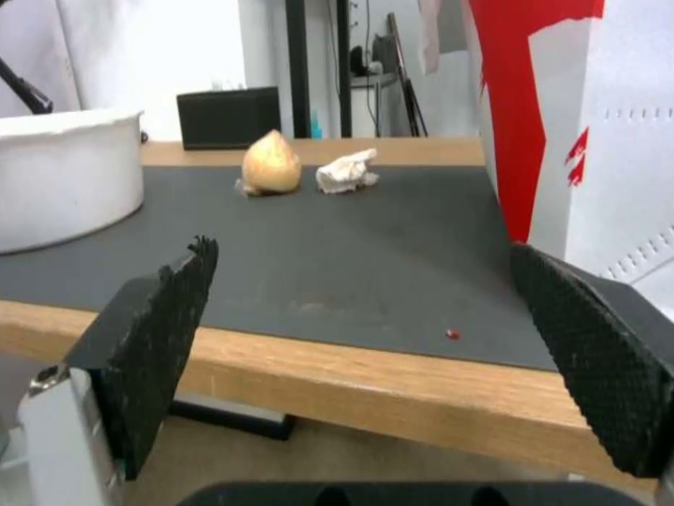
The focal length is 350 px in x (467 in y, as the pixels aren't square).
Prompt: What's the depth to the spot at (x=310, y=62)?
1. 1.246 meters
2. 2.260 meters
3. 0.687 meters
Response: 1

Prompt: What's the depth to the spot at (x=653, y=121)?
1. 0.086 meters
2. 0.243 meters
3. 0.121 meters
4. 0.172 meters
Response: 4

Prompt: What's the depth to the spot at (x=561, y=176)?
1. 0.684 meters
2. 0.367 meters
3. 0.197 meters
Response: 3

